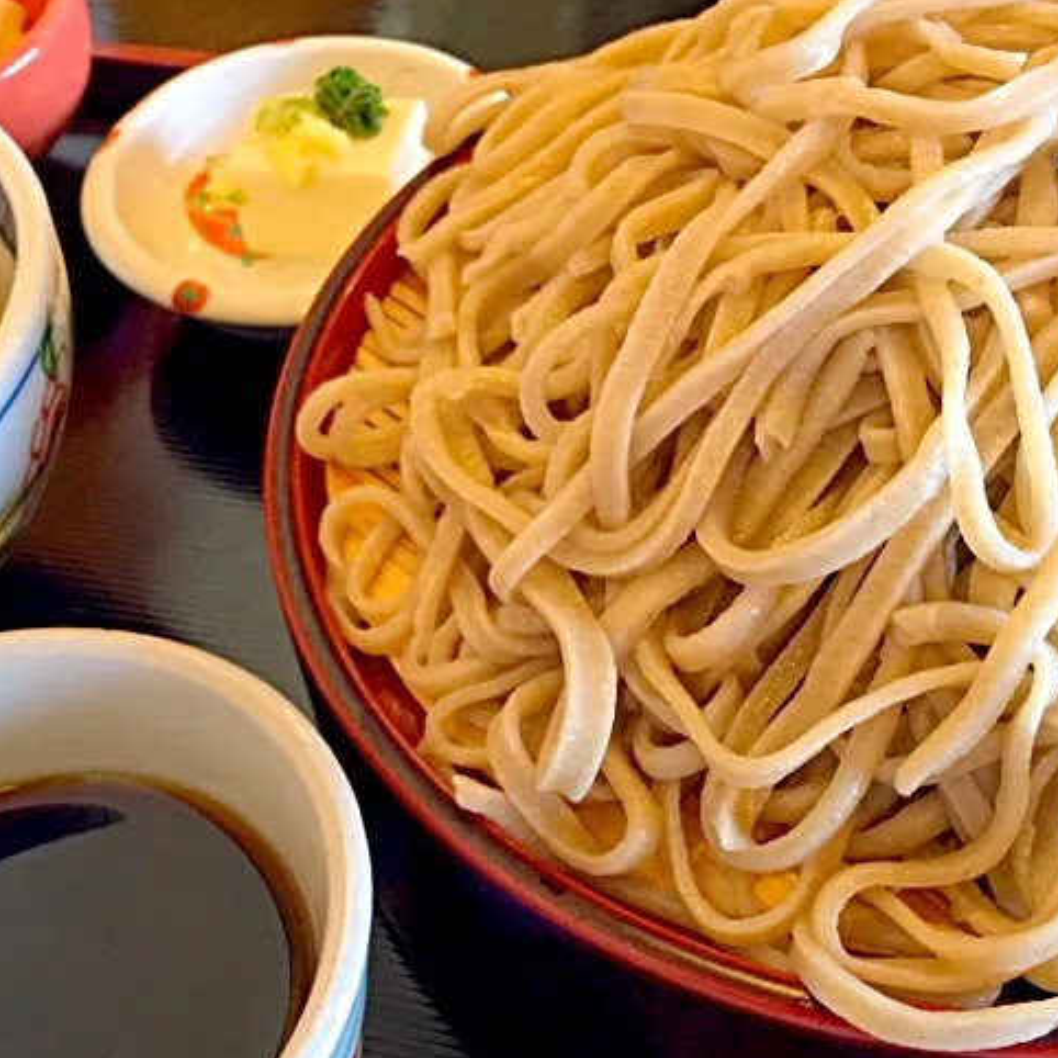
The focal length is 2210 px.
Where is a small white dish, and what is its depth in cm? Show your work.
Location: (203, 132)
Edges: (115, 273), (404, 40)
Apparent size = sqrt((404 - 115)^2 + (273 - 40)^2) = 371 px
True size ≈ 7.1 cm
Depth = focal length * true size / apparent size = 2210 * 7.1 / 371 = 42.3 cm
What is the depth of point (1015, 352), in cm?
26.6
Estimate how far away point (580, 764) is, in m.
0.275
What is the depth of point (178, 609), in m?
0.360
